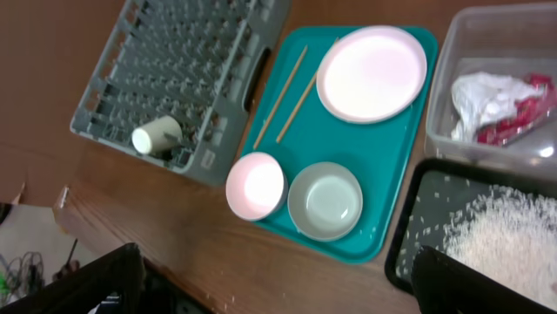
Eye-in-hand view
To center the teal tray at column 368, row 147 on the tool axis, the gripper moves 6.1 inches to the right and 4.5 inches down.
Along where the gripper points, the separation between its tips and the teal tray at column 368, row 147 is 14.5 inches.
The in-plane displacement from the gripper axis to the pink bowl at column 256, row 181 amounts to 1.6 inches to the left and 7.7 inches down.
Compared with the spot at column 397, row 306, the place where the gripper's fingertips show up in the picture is higher.
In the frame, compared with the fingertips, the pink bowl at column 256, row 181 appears higher.
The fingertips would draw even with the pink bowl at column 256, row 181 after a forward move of 15.5 inches.
